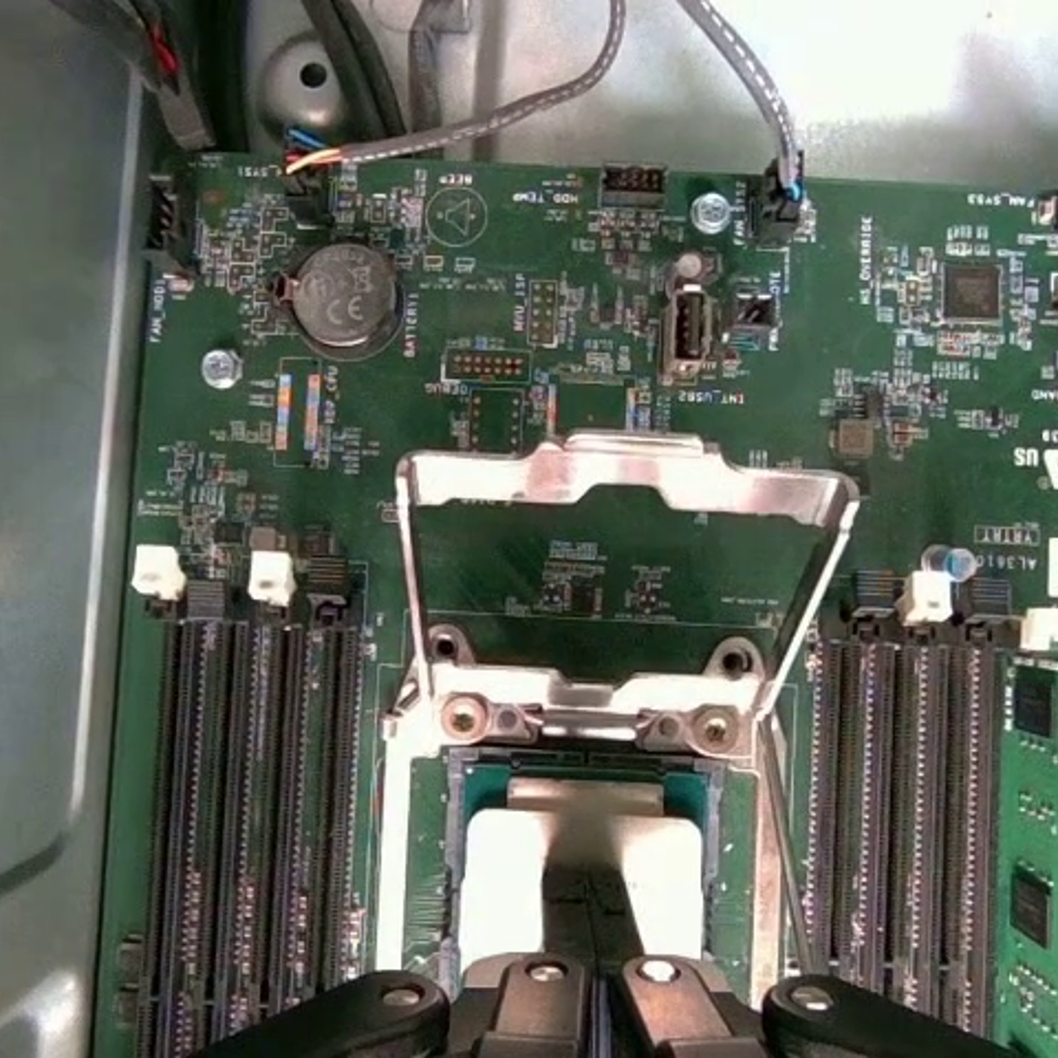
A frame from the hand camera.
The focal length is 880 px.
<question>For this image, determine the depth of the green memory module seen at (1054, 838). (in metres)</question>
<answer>0.143 metres</answer>
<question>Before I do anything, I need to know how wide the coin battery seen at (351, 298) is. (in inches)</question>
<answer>0.8 inches</answer>
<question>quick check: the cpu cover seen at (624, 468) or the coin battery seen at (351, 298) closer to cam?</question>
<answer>the cpu cover</answer>
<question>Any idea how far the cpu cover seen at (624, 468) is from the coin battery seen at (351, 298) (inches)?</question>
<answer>3.1 inches</answer>
